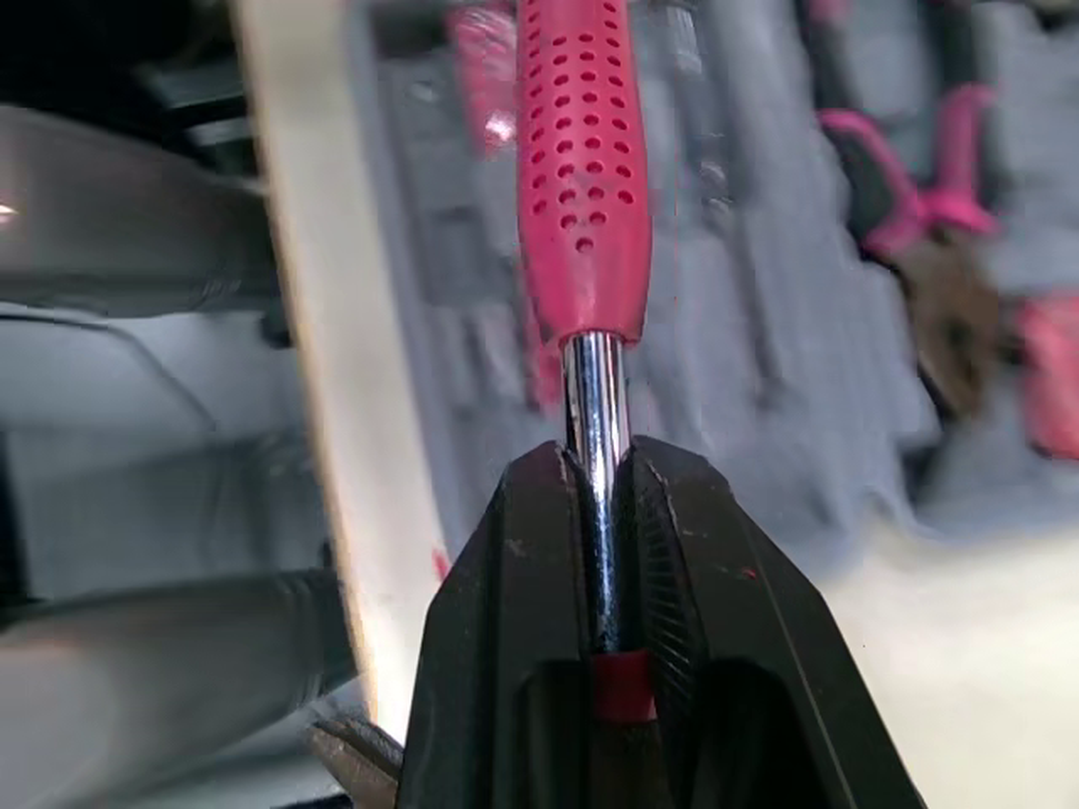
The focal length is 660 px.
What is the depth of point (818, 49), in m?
0.204
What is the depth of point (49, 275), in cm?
31.6
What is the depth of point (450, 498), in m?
0.197
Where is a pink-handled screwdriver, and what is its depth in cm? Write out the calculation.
Pixel: (582, 201)
Endpoints: (540, 327), (643, 322)
Apparent size = sqrt((643 - 540)^2 + (327 - 322)^2) = 103 px
Physical size ≈ 1.6 cm
Depth = focal length * physical size / apparent size = 660 * 1.6 / 103 = 10.3 cm
